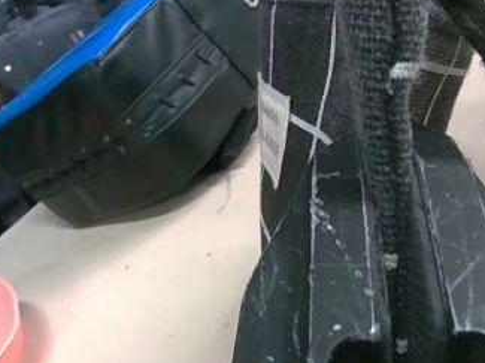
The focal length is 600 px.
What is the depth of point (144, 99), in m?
0.372
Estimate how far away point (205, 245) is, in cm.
34.8
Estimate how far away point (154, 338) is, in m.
0.294
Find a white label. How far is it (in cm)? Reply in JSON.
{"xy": [272, 103], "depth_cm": 14.3}
